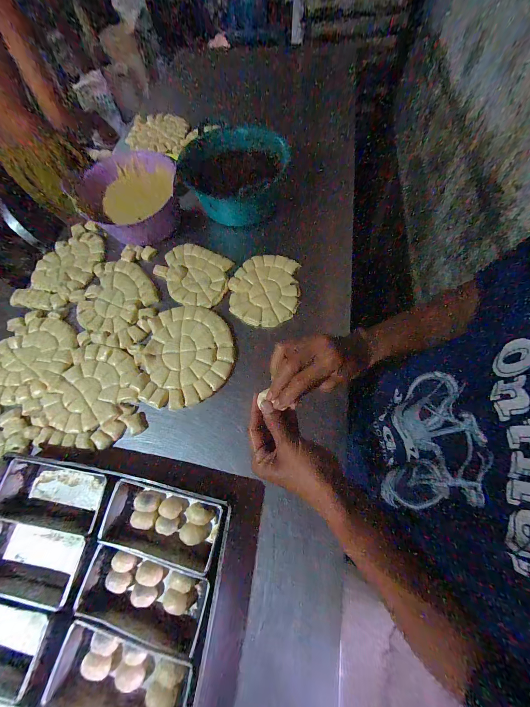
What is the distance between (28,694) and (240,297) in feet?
2.379

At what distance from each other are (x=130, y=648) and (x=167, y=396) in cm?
38.3

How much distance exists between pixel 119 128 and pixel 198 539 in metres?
1.187

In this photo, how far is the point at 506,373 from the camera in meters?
0.207

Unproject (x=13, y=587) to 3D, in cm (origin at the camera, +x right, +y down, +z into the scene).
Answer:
(-41.2, 38.4, 41.3)

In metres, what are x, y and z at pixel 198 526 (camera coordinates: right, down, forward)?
(-0.118, 0.306, 0.446)

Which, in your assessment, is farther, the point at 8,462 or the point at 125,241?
the point at 125,241

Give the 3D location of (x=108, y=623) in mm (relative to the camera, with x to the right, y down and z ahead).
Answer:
(-234, 405, 378)

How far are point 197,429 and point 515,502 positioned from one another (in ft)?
1.554

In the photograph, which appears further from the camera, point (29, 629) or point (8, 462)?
point (8, 462)

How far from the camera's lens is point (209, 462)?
1.634 ft

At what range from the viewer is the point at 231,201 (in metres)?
0.649

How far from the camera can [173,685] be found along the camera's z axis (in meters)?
0.360

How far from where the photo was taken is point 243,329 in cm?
59.8

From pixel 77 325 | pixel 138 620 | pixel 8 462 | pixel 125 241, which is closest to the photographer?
pixel 138 620

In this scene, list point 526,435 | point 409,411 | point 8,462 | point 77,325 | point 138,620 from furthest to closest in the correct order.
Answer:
point 77,325 → point 8,462 → point 138,620 → point 409,411 → point 526,435

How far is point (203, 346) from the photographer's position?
58.5 cm

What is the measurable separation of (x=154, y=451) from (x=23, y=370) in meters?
0.373

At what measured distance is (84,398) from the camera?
552 millimetres

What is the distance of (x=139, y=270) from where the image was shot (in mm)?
680

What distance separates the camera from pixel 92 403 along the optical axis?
1.788 ft

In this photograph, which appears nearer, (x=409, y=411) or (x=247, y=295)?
(x=409, y=411)

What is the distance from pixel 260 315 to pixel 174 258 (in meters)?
0.295
